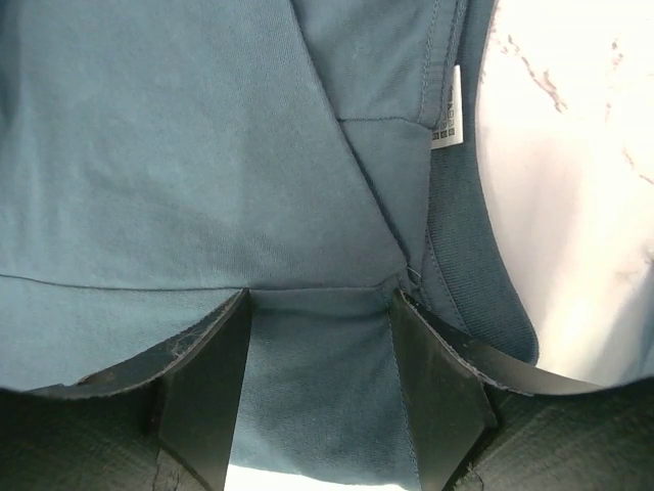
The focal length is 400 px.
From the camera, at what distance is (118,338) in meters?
0.178

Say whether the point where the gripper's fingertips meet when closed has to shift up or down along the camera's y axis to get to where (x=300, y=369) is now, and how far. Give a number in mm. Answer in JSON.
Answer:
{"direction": "down", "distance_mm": 27}

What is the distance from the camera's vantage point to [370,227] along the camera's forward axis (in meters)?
0.143

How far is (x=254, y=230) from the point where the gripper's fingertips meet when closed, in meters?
0.037

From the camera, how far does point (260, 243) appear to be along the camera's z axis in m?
0.153

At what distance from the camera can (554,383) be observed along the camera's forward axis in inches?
2.64

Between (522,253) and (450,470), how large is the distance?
0.084 meters

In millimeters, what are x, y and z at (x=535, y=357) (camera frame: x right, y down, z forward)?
(75, 39, 141)

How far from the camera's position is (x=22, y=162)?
0.185m

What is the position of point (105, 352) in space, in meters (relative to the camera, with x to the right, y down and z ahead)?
(-0.100, 0.048, 0.181)

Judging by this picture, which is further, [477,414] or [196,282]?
[196,282]

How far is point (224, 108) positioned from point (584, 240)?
0.138 meters

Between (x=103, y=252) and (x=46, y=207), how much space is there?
3.9 centimetres

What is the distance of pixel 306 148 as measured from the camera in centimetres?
14.7

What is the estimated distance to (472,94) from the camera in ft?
0.443

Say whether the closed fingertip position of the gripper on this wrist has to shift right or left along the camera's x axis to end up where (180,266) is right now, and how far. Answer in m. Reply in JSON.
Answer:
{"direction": "left", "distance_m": 0.057}

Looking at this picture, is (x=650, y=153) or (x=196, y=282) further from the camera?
(x=196, y=282)

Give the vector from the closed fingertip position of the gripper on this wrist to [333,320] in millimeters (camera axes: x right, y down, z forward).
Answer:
(5, 7, 2)

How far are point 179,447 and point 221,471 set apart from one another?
0.122 feet

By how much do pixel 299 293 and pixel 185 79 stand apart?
9.5cm

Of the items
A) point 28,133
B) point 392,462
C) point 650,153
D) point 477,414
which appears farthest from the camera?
point 28,133

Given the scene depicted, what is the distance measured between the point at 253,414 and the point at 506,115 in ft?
0.473

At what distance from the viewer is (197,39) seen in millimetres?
153

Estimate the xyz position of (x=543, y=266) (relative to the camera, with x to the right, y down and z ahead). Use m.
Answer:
(0.076, 0.007, 0.138)

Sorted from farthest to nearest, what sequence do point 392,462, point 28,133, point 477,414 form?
point 28,133 > point 392,462 > point 477,414

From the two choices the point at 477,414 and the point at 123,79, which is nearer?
the point at 477,414

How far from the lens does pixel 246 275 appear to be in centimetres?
15.4
